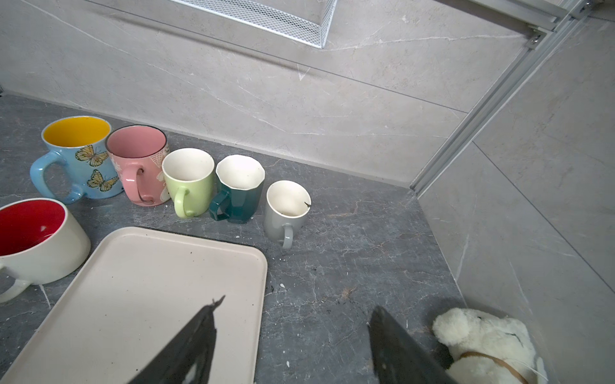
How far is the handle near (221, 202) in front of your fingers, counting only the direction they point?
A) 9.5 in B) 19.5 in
A) 9.5 in

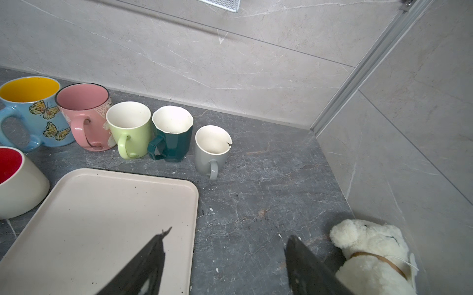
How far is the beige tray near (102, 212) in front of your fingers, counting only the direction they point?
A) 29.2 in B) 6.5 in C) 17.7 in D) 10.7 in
B) 6.5 in

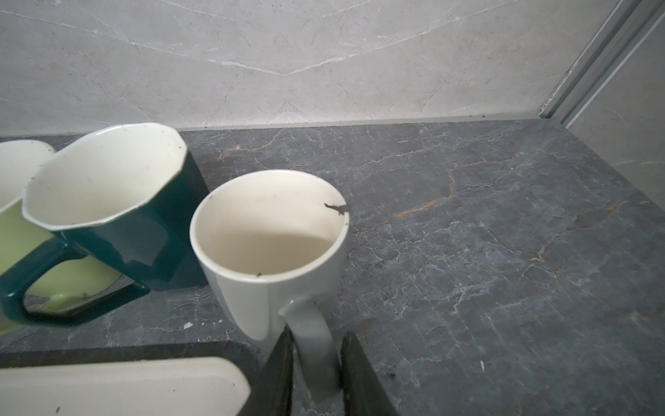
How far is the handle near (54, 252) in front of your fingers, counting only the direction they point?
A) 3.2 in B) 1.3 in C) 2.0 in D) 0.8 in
B) 1.3 in

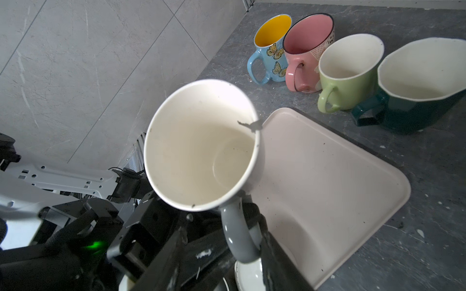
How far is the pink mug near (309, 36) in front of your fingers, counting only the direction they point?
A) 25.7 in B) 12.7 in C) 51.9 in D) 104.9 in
B) 12.7 in

